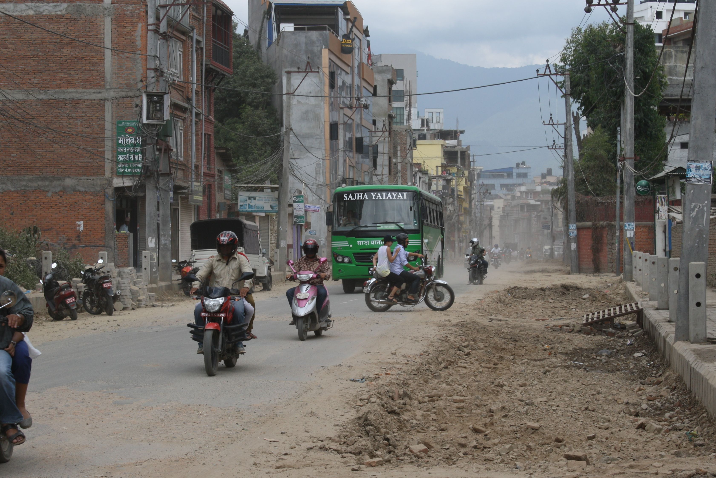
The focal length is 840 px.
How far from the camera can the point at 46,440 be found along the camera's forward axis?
6547mm

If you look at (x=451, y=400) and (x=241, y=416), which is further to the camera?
(x=451, y=400)

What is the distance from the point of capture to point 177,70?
1392 inches

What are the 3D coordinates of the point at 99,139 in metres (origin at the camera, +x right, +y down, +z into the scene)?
(-9.89, -3.82, 32.02)

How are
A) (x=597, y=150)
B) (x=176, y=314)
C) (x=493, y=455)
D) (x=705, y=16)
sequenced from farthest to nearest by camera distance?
(x=597, y=150) > (x=176, y=314) > (x=705, y=16) > (x=493, y=455)

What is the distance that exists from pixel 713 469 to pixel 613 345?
32.5ft

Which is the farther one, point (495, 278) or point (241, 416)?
point (495, 278)

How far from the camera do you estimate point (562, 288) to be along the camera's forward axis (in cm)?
2992

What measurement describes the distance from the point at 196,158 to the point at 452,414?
32.0 meters

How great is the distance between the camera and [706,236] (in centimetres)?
1086

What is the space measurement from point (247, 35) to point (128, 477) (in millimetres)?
62979

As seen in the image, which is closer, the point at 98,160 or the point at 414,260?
the point at 414,260

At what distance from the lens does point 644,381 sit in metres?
10.9

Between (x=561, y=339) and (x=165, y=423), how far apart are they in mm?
9601

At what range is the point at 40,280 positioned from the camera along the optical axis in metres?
19.7

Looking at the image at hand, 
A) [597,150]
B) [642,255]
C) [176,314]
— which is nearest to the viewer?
[176,314]

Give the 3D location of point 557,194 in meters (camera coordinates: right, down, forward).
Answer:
(13.81, -3.08, 58.06)

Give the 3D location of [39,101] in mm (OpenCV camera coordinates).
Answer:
(-12199, -5251, 31995)

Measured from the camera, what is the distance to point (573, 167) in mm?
50780

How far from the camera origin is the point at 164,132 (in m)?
27.3

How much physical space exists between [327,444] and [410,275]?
1210 centimetres

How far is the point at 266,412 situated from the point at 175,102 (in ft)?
95.2

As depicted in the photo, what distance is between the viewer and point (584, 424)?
7911 millimetres
